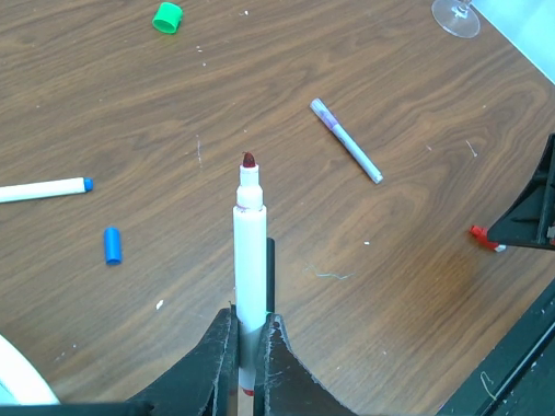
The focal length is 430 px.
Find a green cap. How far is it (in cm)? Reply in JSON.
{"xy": [168, 15], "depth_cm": 47.5}
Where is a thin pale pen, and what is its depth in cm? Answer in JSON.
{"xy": [345, 141], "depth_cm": 47.2}
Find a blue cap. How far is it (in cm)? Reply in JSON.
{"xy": [113, 246], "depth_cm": 36.6}
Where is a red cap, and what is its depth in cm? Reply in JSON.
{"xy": [482, 237], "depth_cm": 47.2}
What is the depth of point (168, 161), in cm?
42.1
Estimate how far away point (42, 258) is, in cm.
35.6
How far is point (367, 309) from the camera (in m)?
0.410
